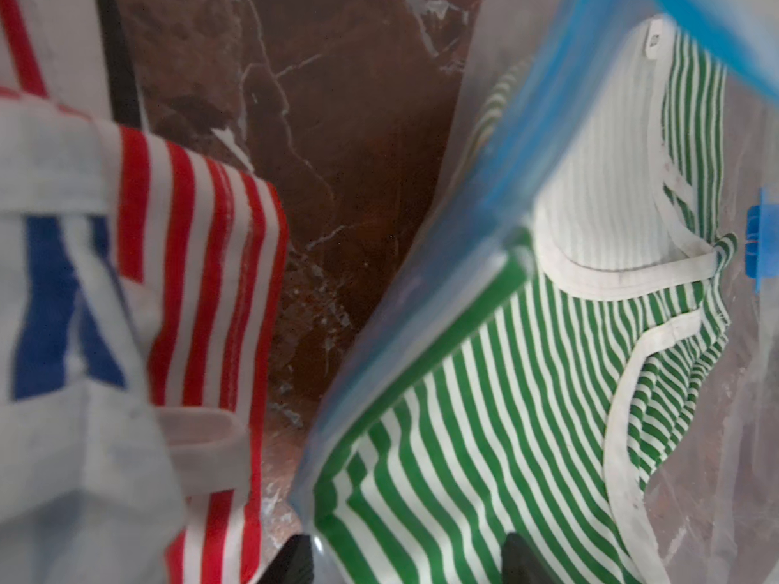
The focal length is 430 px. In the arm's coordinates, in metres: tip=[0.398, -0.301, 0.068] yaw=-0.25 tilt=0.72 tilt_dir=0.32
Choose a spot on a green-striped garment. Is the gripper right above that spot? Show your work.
Green-striped garment: at (472, 457)
Spot straight below the gripper: (323, 483)
Gap right in the picture ≈ 0.057 m
Gap up in the picture ≈ -0.006 m, after correcting for the viewing angle (in raw pixels, the point is above the landing spot)
Picture right, in the arm's axes = (cos(yaw), sin(yaw)) = (cos(-0.25), sin(-0.25)) = (0.969, -0.247)
Picture up, in the arm's axes = (-sin(yaw), cos(yaw)) = (0.247, 0.969)
Move = gap right × picture right + gap up × picture up = 0.057 × (0.969, -0.247) + (-0.006) × (0.247, 0.969) = (0.054, -0.020) m
Goal = tip + move = (0.398, -0.301) + (0.054, -0.020) = (0.452, -0.321) m
Length of the move = √(0.054² + (-0.020)²) = 0.058 m
Lined up (within 0.02 m)? 0.058 ≥ 0.02, so no
